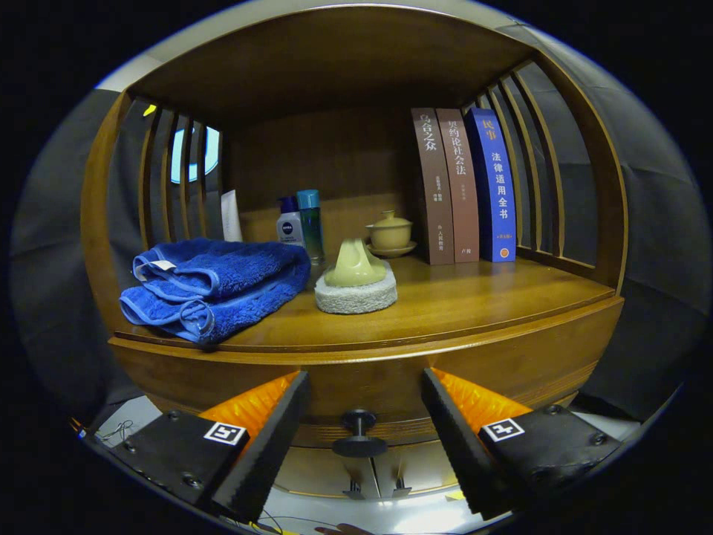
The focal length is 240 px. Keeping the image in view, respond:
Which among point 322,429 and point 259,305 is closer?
point 322,429

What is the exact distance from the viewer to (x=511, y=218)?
0.284m

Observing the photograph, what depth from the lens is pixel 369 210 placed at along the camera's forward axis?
0.460 meters

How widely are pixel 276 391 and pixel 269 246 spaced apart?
0.181 m

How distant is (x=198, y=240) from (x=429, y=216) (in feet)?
1.034

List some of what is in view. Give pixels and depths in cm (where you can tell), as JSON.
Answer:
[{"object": "knob", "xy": [359, 431]}, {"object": "drawer", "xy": [537, 357], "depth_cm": 12.6}, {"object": "cabinet", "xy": [359, 186], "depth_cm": 44.8}, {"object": "sponge", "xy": [356, 293], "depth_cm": 18.7}, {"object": "folded blue towel", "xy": [214, 286], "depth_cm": 16.3}, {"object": "small lidded cup", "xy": [391, 232], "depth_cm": 37.4}]

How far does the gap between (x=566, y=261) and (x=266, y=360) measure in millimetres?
338

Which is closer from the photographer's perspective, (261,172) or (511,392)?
(511,392)

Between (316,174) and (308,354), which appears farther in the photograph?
(316,174)

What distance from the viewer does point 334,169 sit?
17.35 inches

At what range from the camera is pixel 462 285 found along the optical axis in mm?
226

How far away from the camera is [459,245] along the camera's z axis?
1.039 feet

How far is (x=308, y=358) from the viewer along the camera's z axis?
136mm

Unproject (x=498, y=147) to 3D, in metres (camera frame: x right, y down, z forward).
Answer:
(0.197, -0.198, 0.259)

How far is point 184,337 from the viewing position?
147 mm

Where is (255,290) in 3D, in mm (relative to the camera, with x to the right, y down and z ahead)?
(-91, 23, 205)

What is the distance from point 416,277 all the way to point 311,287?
121 millimetres

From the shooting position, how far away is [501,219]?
0.287 m
